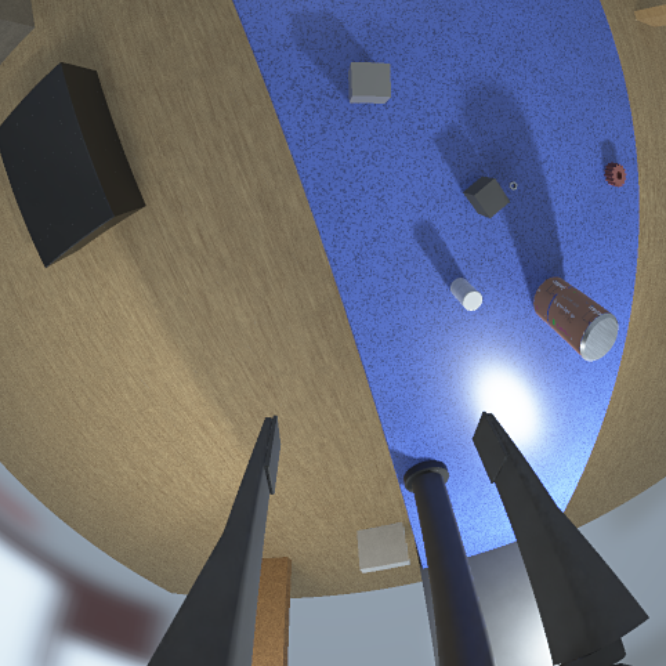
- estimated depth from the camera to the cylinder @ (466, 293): 35.3 centimeters
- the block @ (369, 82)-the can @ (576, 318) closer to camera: The block
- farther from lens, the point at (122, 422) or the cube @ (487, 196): The point at (122, 422)
